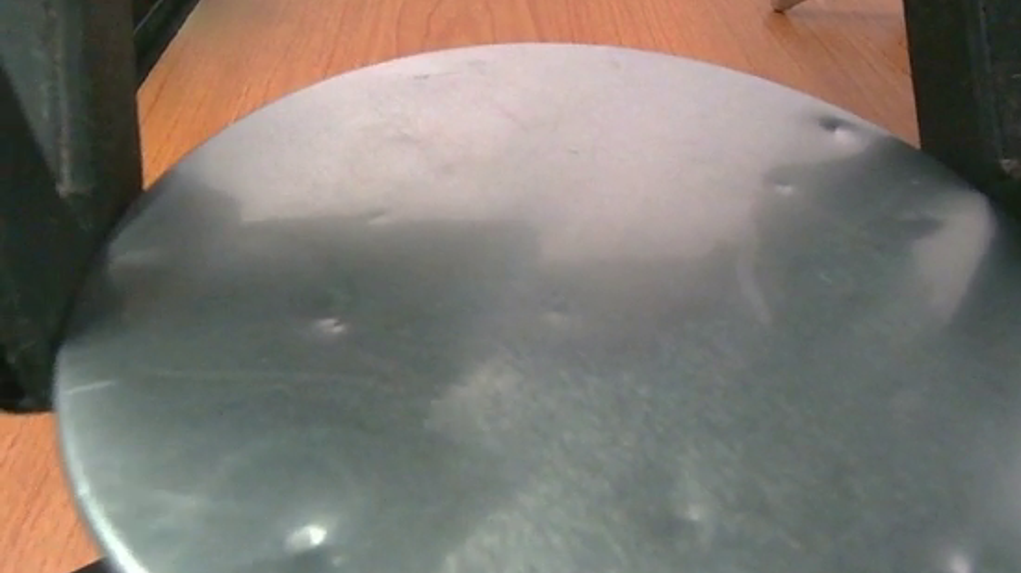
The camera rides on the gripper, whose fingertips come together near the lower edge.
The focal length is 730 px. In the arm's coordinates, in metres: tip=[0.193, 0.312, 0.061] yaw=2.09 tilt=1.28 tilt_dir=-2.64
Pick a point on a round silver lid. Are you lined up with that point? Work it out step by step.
Round silver lid: at (533, 399)
Going straight down, the gripper lands at: (603, 567)
Error right in the image ~ -0.009 m
Error up in the image ~ -0.016 m (measured parallel to the ground, though from here the point appears above the landing spot)
Image right, in the arm's axes = (cos(yaw), sin(yaw)) = (cos(2.09), sin(2.09)) = (-0.496, 0.868)
Image up, in the arm's axes = (-sin(yaw), cos(yaw)) = (-0.868, -0.496)
Move = error right * image right + error up * image up = -0.009 * (-0.496, 0.868) + (-0.016) * (-0.868, -0.496) = (0.018, 0.000) m
Goal = tip + move = (0.193, 0.312) + (0.018, 0.000) = (0.211, 0.312) m
Length of the move = sqrt(0.018**2 + 0.000**2) = 0.018 m
Lined up (within 0.02 m)? 0.018 < 0.02, so yes
